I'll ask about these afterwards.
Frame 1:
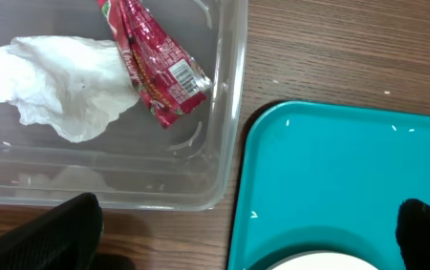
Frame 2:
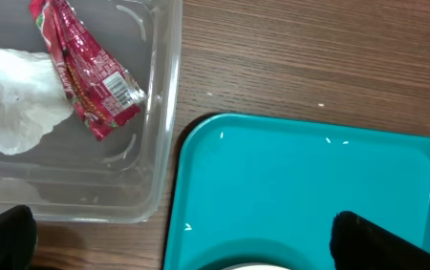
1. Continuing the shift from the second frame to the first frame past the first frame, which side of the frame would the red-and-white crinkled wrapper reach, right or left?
right
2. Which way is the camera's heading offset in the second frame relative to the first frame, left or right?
right
